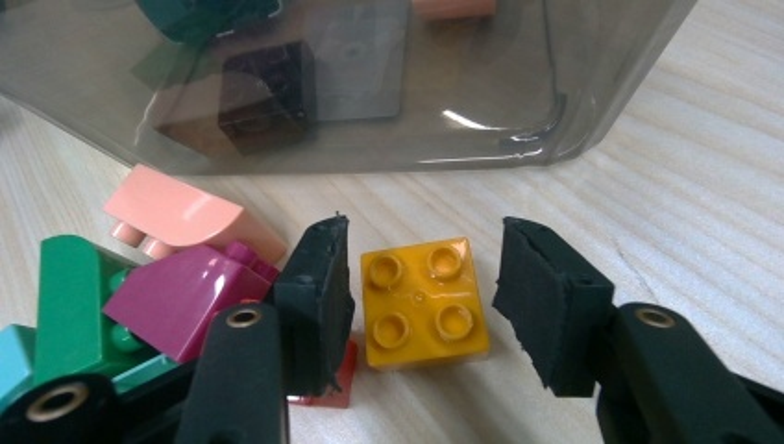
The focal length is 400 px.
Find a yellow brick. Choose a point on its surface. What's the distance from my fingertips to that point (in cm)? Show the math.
Where the fingertips would meet: pixel (423, 245), depth ≈ 11.2 cm
Yellow brick: pixel (424, 302), depth ≈ 9.3 cm
Ahead = object depth - fingertip depth = 9.3 - 11.2 = -1.9 cm
Right of the fingertips ≈ -0.1 cm
Down from the fingertips ≈ 1.2 cm
Straight-line distance = √(ahead² + right² + down²) = √((-1.9)² + (-0.1)² + 1.2²) = 2.2 cm
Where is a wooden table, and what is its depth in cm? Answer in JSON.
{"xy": [703, 185], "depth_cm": 12.7}
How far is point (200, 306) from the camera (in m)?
0.106
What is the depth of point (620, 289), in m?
0.118
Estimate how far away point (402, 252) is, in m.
0.098
